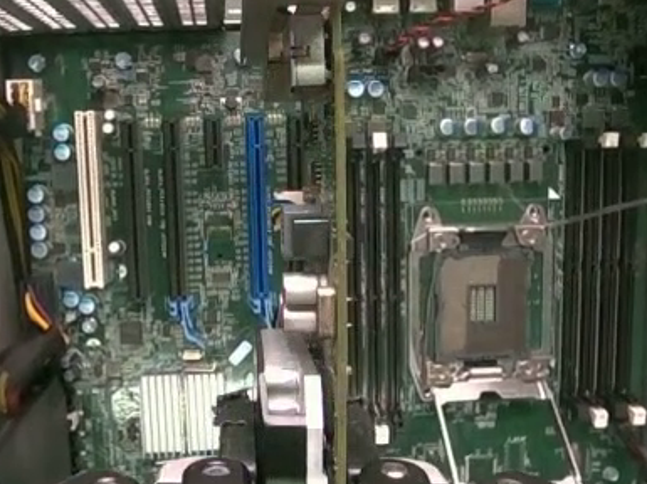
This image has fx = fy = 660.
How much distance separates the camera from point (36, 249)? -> 311 mm
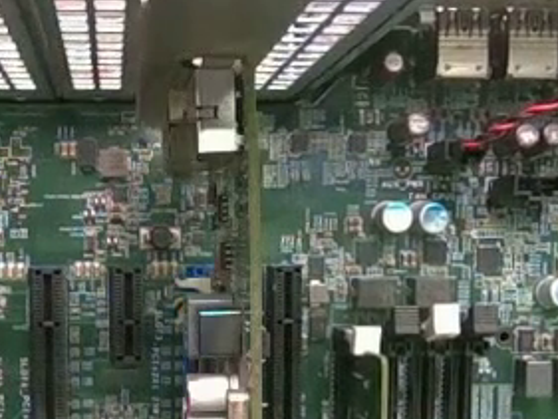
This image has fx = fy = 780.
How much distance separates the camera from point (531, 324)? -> 226 mm
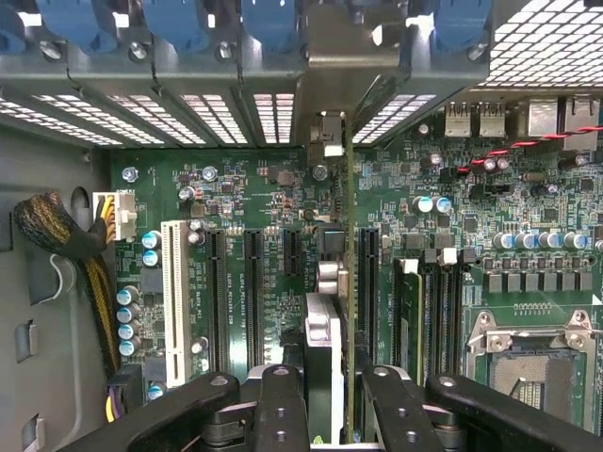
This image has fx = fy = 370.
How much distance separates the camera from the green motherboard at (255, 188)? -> 198 mm
